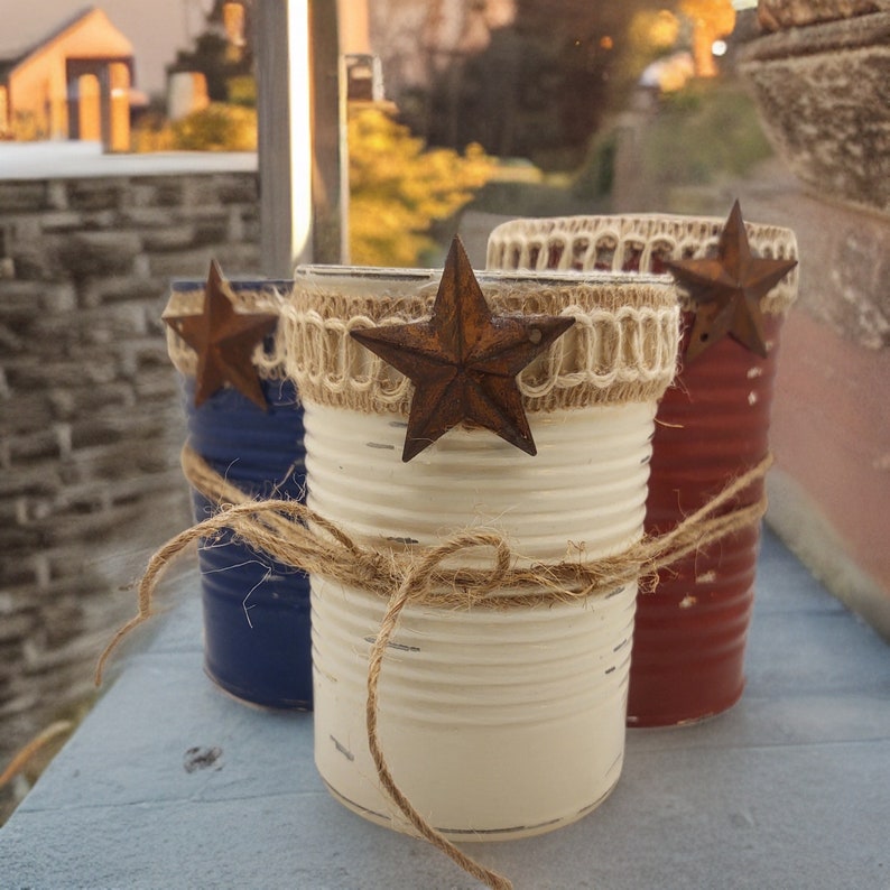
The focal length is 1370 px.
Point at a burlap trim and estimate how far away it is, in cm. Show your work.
Location: (555, 379)
Endpoints: (289, 345), (676, 339)
Size in the image = sqrt((676 - 289)**2 + (345 - 339)**2) = 387 px
Actual size ~ 7.5 cm
Distance = focal length * actual size / size in the image = 1370 * 7.5 / 387 = 26.6 cm
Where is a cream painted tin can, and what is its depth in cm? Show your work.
Location: (566, 500)
Endpoints: (472, 836), (490, 276)
Size in the image = sqrt((490 - 472)**2 + (836 - 276)**2) = 560 px
Actual size ~ 11.4 cm
Distance = focal length * actual size / size in the image = 1370 * 11.4 / 560 = 27.9 cm
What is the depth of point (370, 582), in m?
0.275
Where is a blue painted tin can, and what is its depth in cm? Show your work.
Location: (229, 565)
Endpoints: (229, 283), (269, 706)
Size in the image = sqrt((269 - 229)**2 + (706 - 283)**2) = 425 px
Actual size ~ 10.8 cm
Distance = focal length * actual size / size in the image = 1370 * 10.8 / 425 = 34.8 cm
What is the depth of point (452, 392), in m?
0.254
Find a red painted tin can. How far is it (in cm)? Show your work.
Location: (685, 456)
Endpoints: (649, 214), (716, 712)
Size in the image = sqrt((716 - 649)**2 + (712 - 214)**2) = 502 px
Actual size ~ 12.3 cm
Distance = focal length * actual size / size in the image = 1370 * 12.3 / 502 = 33.6 cm
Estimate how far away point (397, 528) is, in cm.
27.4
